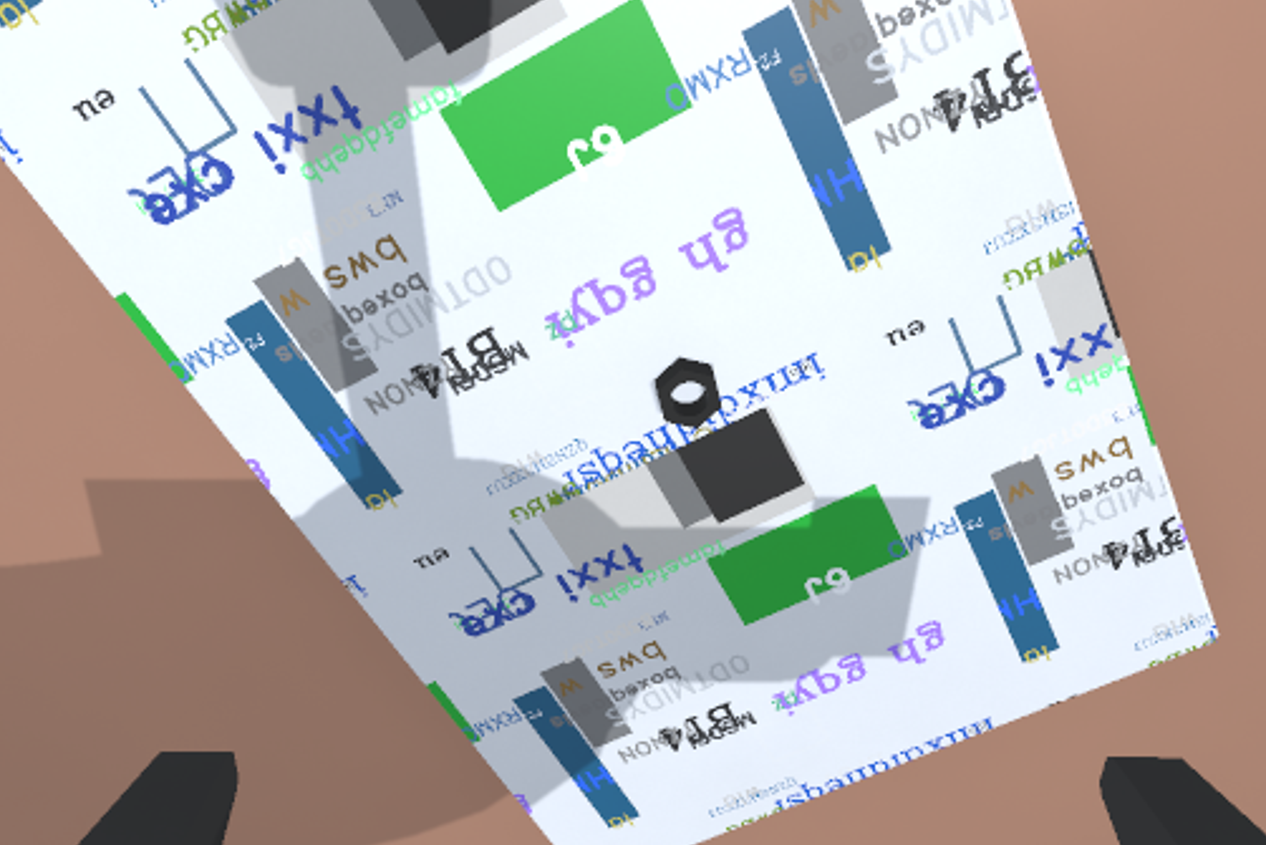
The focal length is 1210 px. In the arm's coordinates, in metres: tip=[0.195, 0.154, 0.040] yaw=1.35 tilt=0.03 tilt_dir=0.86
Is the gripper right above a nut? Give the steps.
Nut: pixel (689, 409)
Where the gripper would land: (632, 430)
Offset right in the picture: about 0.009 m
Offset up in the picture: about 0.005 m
Picture right, in the arm's axes = (cos(yaw), sin(yaw)) = (cos(1.35), sin(1.35)) = (0.219, 0.976)
Picture up, in the arm's axes = (-sin(yaw), cos(yaw)) = (-0.976, 0.219)
Move = offset right * picture right + offset up * picture up = 0.009 * (0.219, 0.976) + 0.005 * (-0.976, 0.219) = (-0.003, 0.010) m
New position = tip + move = (0.195, 0.154) + (-0.003, 0.010) = (0.192, 0.164) m
Distance to move = sqrt((-0.003)^2 + 0.010^2) = 0.010 m
Lined up (within 0.02 m)? 0.010 < 0.02, so yes
